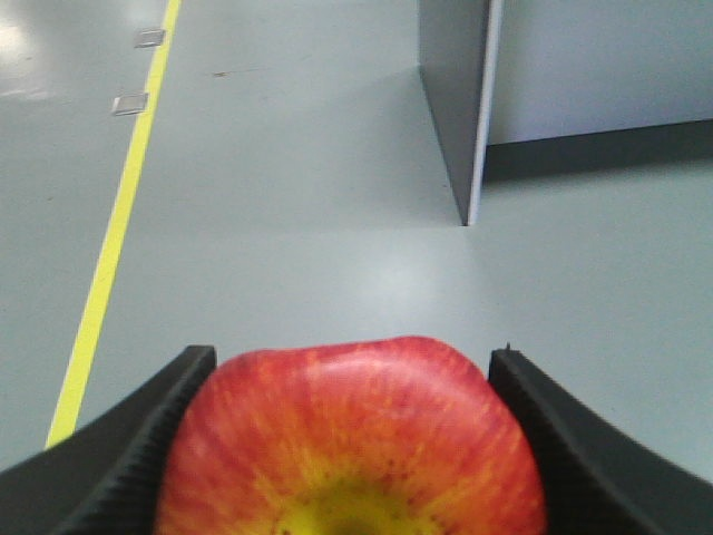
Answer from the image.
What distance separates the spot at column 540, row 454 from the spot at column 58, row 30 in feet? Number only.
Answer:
9.3
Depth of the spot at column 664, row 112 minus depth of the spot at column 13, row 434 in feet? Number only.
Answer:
1.3
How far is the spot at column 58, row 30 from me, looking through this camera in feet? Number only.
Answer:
7.9
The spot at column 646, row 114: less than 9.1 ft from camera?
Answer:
yes
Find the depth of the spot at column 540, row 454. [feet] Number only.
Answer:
0.3
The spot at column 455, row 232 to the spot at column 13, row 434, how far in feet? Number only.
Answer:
3.8
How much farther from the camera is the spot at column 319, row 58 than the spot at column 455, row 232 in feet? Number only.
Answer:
2.0
